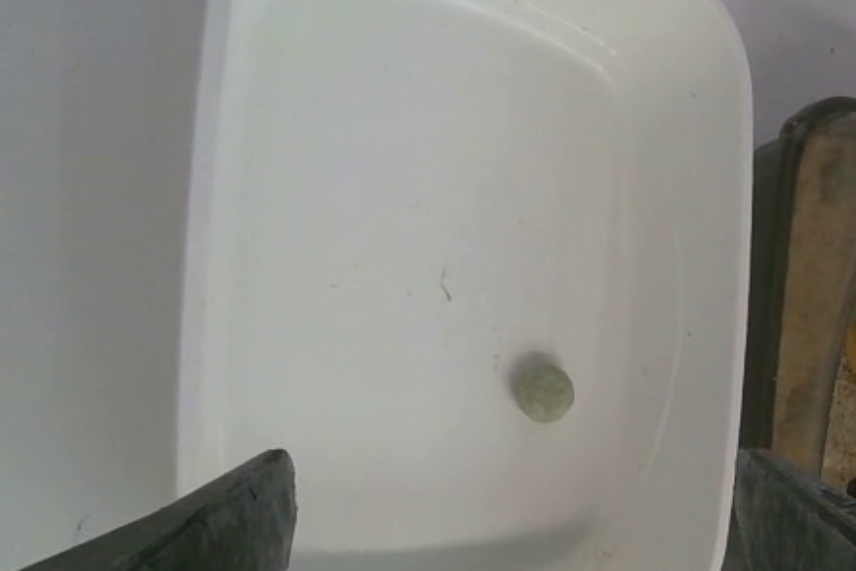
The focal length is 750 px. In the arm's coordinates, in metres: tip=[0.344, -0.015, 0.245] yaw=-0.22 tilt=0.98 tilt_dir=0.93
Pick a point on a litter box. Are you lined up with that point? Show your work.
Litter box: at (473, 155)
Spot straight below the gripper: (259, 409)
Offset right in the image: about 0.110 m
Offset up in the image: about 0.131 m
Image right, in the arm's axes = (cos(yaw), sin(yaw)) = (cos(-0.22), sin(-0.22)) = (0.976, -0.218)
Image up, in the arm's axes = (-sin(yaw), cos(yaw)) = (0.218, 0.976)
Move = offset right * image right + offset up * image up = 0.110 * (0.976, -0.218) + 0.131 * (0.218, 0.976) = (0.136, 0.104) m
Goal = tip + move = (0.344, -0.015) + (0.136, 0.104) = (0.480, 0.089) m
Distance to move = sqrt(0.136^2 + 0.104^2) = 0.171 m
Lined up (within 0.02 m)? 0.171 >= 0.02, so no
